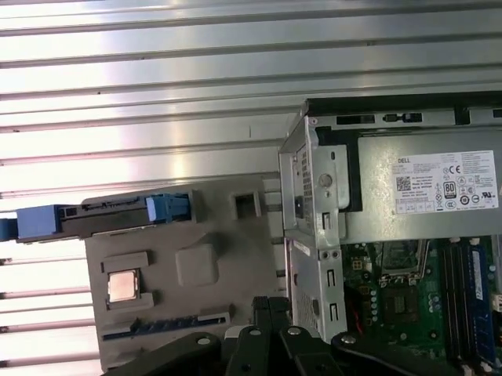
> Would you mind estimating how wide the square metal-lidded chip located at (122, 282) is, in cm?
Maybe 3.3 centimetres.
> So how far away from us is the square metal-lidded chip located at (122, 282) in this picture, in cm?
Somewhere near 35.4 centimetres.
